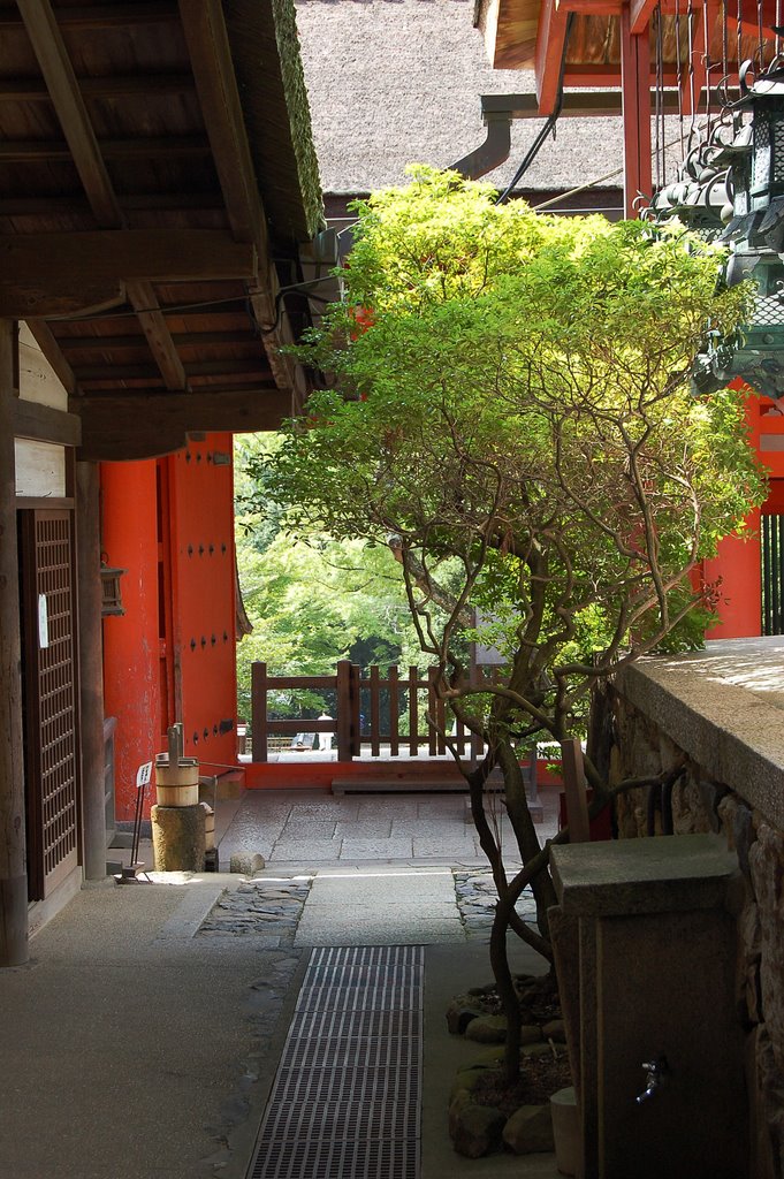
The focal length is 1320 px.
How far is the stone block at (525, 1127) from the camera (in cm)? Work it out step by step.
Opposite edges: (502, 1133), (553, 1133)
True size ≈ 16.6 cm
Apparent size = 553 - 502 = 51 px
Depth = focal length × true size / apparent size = 1320 × 16.6 / 51 = 429.6 cm
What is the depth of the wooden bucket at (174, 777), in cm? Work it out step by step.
Opposite edges: (167, 752), (167, 807)
True size ≈ 37.6 cm
Apparent size = 807 - 752 = 55 px
Depth = focal length × true size / apparent size = 1320 × 37.6 / 55 = 902.4 cm
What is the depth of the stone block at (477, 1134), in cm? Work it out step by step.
Opposite edges: (449, 1126), (504, 1126)
True size ≈ 17.9 cm
Apparent size = 504 - 449 = 55 px
Depth = focal length × true size / apparent size = 1320 × 17.9 / 55 = 429.6 cm
